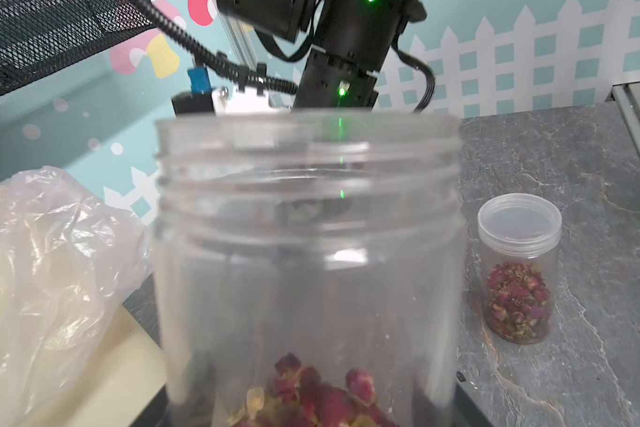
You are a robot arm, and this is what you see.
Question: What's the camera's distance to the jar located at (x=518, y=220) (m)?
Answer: about 0.24 m

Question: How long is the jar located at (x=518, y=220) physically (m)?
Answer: about 0.13 m

